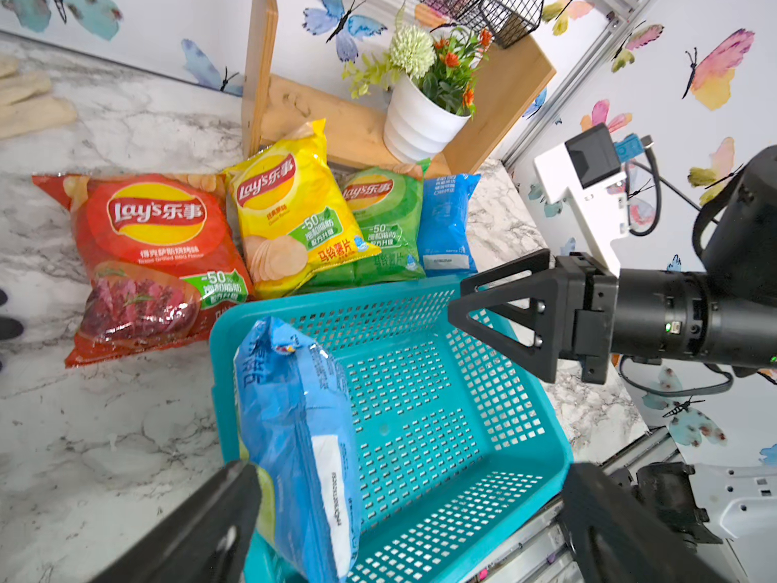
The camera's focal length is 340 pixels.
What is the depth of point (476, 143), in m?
0.600
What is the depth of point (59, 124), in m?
0.408
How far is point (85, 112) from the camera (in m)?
0.433
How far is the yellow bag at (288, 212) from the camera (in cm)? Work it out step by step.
Physical span: about 12.3 cm
Edges: (242, 232), (340, 190)
Span in pixels = sqrt((340 - 242)^2 + (232 - 190)^2) = 107 px
Distance = focal length * physical span / span in pixels = 340 * 12.3 / 107 = 39.1 cm
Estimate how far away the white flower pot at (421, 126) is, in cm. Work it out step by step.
Physical span: about 10.4 cm
Edges: (388, 109), (445, 145)
Span in pixels = sqrt((445 - 388)^2 + (145 - 109)^2) = 67 px
Distance = focal length * physical span / span in pixels = 340 * 10.4 / 67 = 52.8 cm
